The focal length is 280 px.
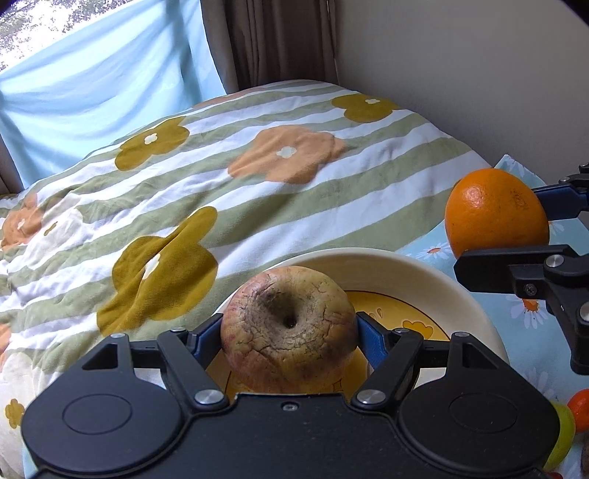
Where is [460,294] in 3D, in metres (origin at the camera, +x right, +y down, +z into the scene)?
(0.113, 0.026, 0.156)

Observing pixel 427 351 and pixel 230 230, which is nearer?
pixel 427 351

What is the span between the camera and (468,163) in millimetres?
535

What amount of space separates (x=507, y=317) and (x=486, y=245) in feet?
0.474

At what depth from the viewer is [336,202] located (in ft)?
1.726

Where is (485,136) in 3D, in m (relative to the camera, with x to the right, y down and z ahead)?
(0.631, -0.387, 0.659)

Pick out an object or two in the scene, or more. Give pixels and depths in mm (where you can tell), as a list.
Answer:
- light blue daisy-print cloth (534, 332)
- cream bowl (423, 273): 170 mm
- small orange fruit (580, 409)

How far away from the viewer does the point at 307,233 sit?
0.485 metres

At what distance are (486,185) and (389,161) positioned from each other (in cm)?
54.3

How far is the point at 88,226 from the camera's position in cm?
56.6

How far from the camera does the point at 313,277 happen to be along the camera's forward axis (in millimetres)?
135

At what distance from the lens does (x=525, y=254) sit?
0.070 metres

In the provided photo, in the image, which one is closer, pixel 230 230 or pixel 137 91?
pixel 230 230

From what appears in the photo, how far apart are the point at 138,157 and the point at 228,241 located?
0.505m

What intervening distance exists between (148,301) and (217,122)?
0.617 meters

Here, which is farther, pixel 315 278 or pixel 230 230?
pixel 230 230

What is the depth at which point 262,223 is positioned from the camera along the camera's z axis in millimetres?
502

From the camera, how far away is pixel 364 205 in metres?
0.513
